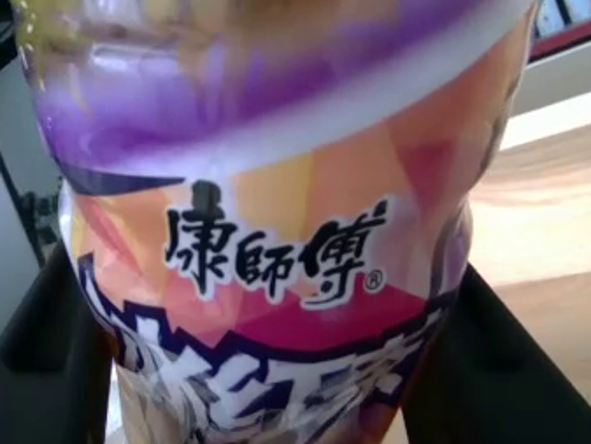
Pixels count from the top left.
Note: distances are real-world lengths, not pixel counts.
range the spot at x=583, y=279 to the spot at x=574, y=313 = 1.1 in
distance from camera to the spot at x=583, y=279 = 19.9 in
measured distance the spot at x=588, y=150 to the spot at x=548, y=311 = 5.5 in
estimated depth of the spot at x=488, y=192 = 19.6 in
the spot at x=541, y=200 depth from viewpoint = 19.1 in
